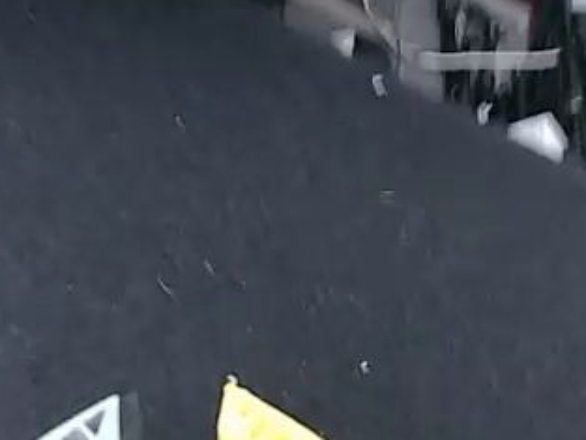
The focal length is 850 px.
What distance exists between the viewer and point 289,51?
221 mm

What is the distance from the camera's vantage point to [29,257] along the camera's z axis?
0.529 feet

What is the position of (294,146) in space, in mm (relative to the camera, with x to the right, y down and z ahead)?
(0, -17, 206)

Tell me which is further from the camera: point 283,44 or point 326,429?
point 283,44

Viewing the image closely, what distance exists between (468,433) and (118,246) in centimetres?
8.6

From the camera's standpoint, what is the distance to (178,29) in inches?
8.19

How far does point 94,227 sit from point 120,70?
43mm

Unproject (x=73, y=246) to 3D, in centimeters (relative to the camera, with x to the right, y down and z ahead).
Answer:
(-4.4, 0.5, 16.7)

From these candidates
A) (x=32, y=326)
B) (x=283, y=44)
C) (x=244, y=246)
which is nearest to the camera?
(x=32, y=326)

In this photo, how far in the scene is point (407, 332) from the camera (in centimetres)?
19.3

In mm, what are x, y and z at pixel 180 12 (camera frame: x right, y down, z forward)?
(-28, -51, 211)

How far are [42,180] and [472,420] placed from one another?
0.347ft

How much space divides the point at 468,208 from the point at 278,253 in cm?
5.8

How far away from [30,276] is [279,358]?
53 millimetres

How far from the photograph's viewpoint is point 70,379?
0.153 metres

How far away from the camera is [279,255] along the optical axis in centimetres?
18.8

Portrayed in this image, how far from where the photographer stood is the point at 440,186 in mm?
220

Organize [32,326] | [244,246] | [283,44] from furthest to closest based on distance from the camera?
[283,44]
[244,246]
[32,326]

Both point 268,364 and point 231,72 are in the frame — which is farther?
point 231,72

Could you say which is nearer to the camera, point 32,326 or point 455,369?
point 32,326

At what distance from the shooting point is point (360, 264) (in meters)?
0.197

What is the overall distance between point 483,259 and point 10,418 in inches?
4.77

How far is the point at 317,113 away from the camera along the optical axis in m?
0.214
